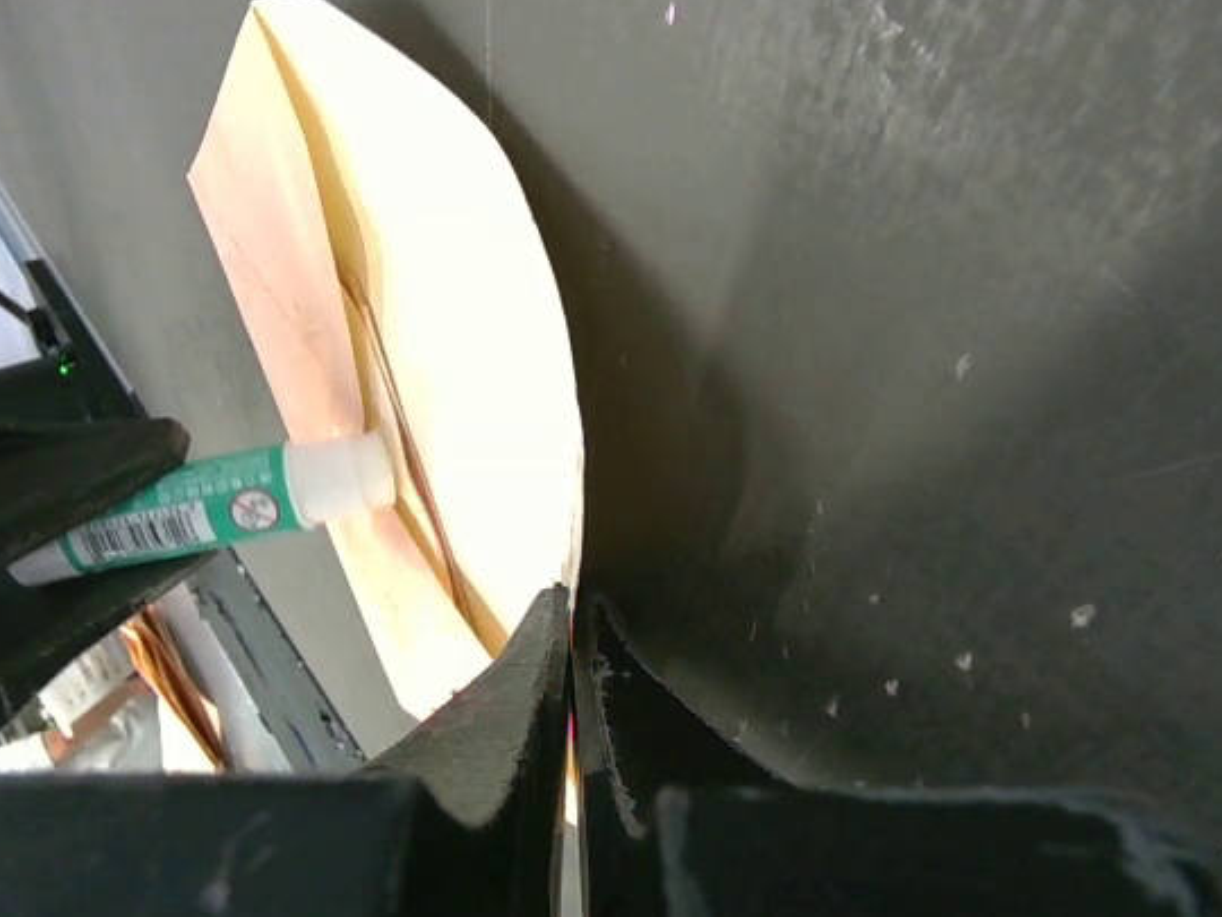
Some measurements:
Input: From end to end, how long is the green-and-white glue stick?
[1] 66 mm
[2] 109 mm
[3] 40 mm
Output: 1
Input: Would the green-and-white glue stick go between two walls 30 mm apart?
[1] No
[2] Yes
Output: 2
